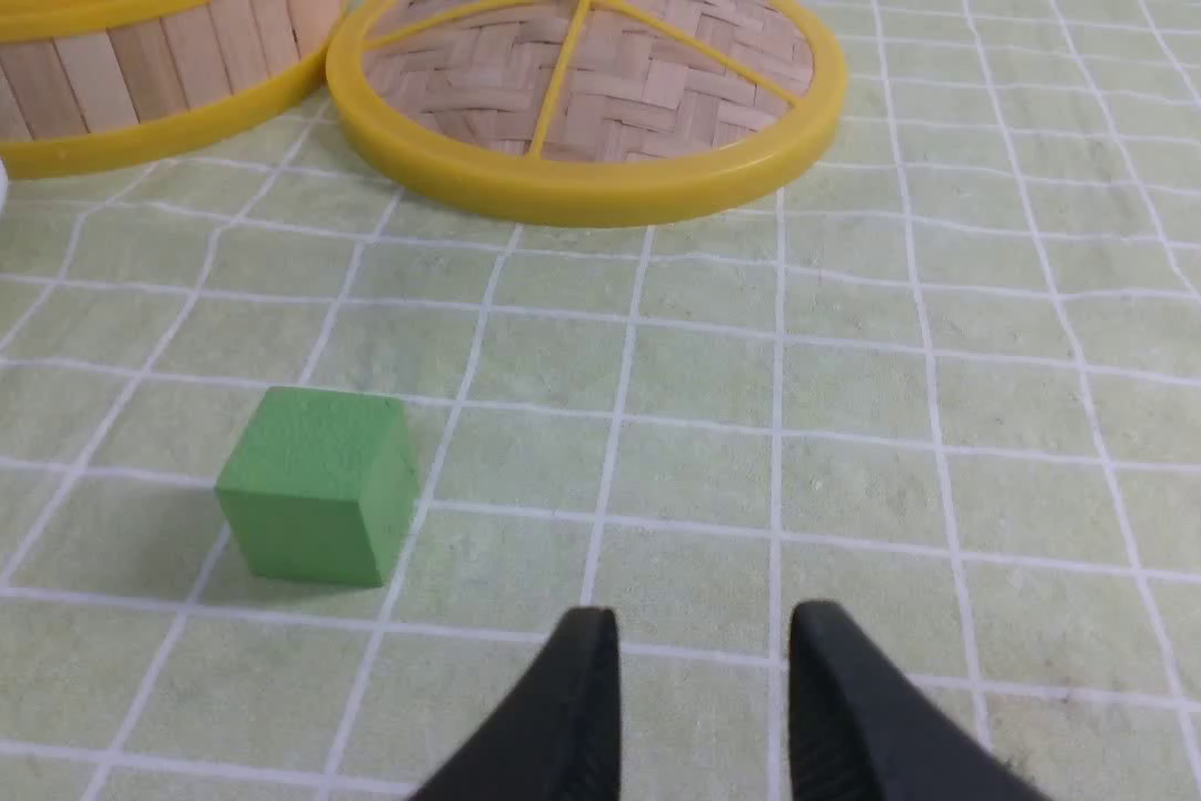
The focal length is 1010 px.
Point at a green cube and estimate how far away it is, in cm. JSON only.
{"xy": [318, 483], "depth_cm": 23.2}
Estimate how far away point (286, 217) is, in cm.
36.5
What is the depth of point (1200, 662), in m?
0.248
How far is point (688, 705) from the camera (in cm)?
23.4
